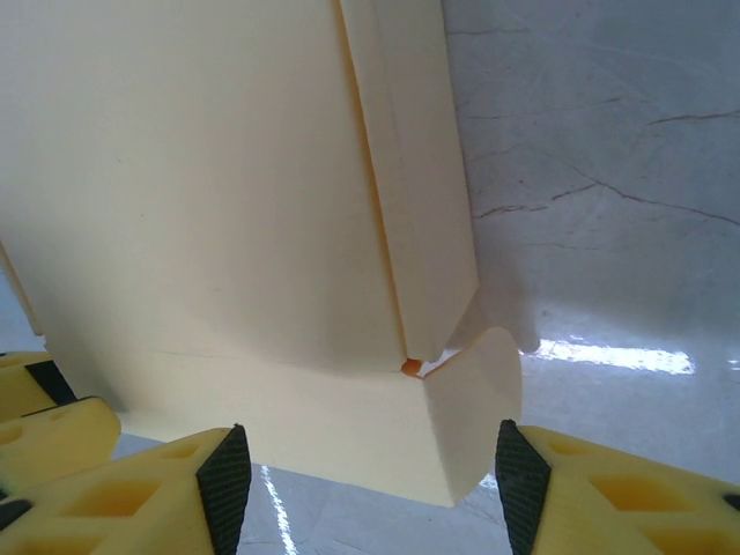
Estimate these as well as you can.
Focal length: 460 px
Prompt: Checking: how far is point column 621, row 160 from my camera right now? Answer in cm. Use a full sentence.
Response: Point column 621, row 160 has a depth from the camera of 9.7 cm.

Prompt: Give me the depth of point column 346, row 115. Answer in cm. Use a full sentence.
Response: The picture puts point column 346, row 115 at a depth of 7.0 cm.

Prompt: Which is closer to the camera if you compare point column 250, row 88 and point column 525, row 103? Use a full sentence.
Response: Out of point column 250, row 88 and point column 525, row 103, closest to the camera is point column 250, row 88.

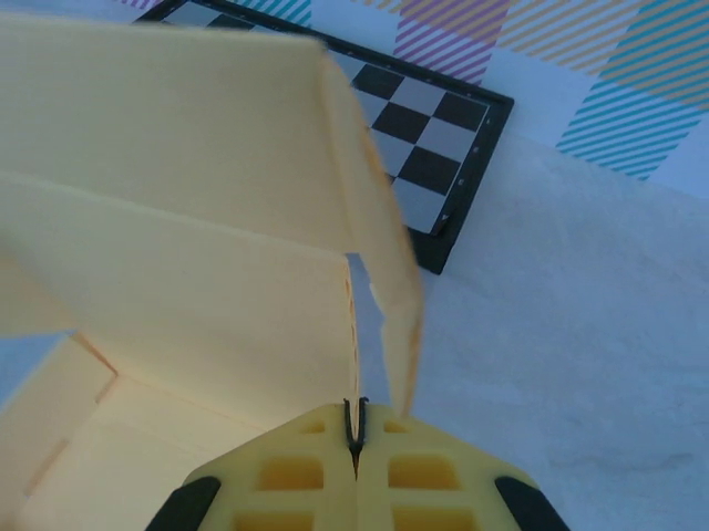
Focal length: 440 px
Prompt: Checking: how far is point column 546, row 448 from my camera right now? Answer in cm. Use a full sentence.
Response: Point column 546, row 448 has a depth from the camera of 27.3 cm.

Prompt: Give me the depth of point column 600, row 45. Answer in cm. Use a full sentence.
Response: The picture puts point column 600, row 45 at a depth of 33.8 cm.

Prompt: Which is closer to the camera if you compare point column 135, row 387 and point column 31, row 367? Use a full sentence.
Response: Out of point column 135, row 387 and point column 31, row 367, closest to the camera is point column 135, row 387.

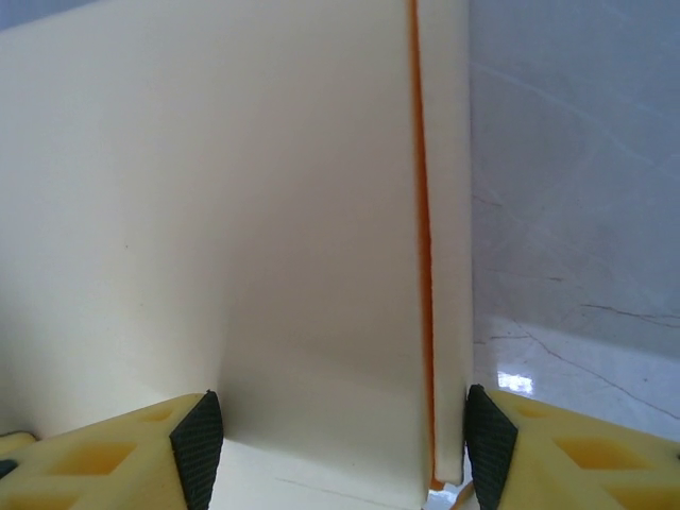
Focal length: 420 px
Prompt: Checking: how far is point column 660, row 67 from my camera right now? Answer in cm. Use a full sentence.
Response: Point column 660, row 67 has a depth from the camera of 8.5 cm.

Prompt: Give me the depth of point column 83, row 442. Answer in cm. Use a full sentence.
Response: The picture puts point column 83, row 442 at a depth of 7.0 cm.

Prompt: Which is closer to the camera if you compare point column 318, row 430 and point column 505, row 488? Use a full sentence.
Response: Out of point column 318, row 430 and point column 505, row 488, closest to the camera is point column 505, row 488.

